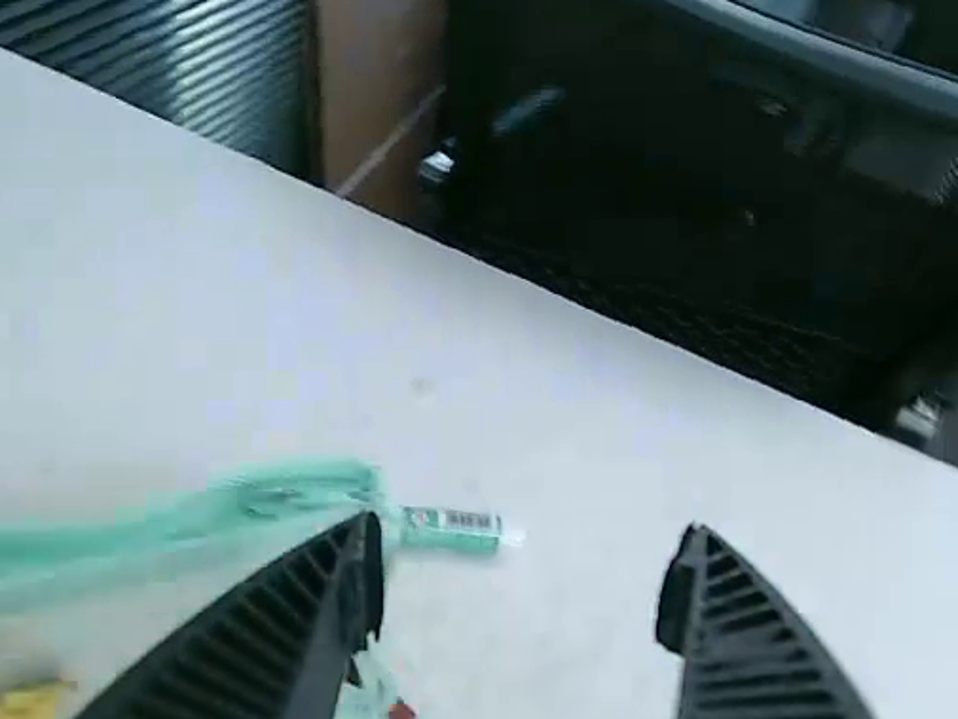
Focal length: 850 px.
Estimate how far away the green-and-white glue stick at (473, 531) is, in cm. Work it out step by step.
Physical span ≈ 6.4 cm
Endpoints: (401, 526), (524, 535)
Span in the image = √((524 - 401)² + (535 - 526)²) = 123 px
Distance from the camera = focal length × physical span / span in the image = 850 × 6.4 / 123 = 44.2 cm
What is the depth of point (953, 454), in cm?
157.3
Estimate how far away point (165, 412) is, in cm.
44.3
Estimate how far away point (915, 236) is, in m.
0.561
